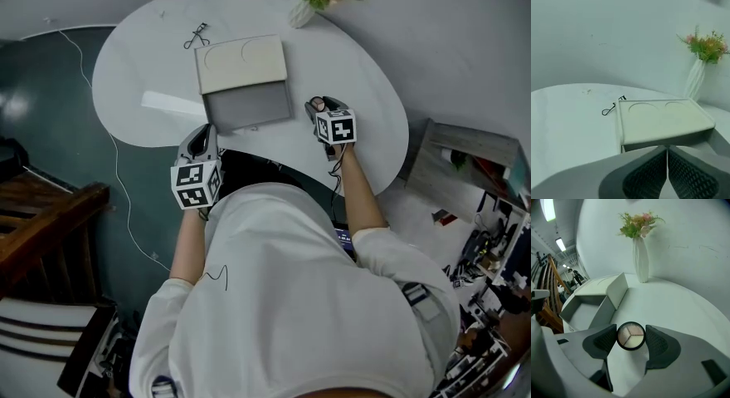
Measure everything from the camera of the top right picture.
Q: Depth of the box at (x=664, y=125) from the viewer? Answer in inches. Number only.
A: 10.2
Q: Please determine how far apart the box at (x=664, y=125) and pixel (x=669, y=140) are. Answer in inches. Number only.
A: 1.5
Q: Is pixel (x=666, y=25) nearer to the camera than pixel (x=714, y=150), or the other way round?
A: pixel (x=714, y=150)
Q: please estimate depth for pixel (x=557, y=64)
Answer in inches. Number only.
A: 28.7
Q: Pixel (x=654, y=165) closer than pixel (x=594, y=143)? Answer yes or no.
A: yes
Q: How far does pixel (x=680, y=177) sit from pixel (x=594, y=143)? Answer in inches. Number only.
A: 10.1
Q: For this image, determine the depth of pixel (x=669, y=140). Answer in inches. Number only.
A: 9.5
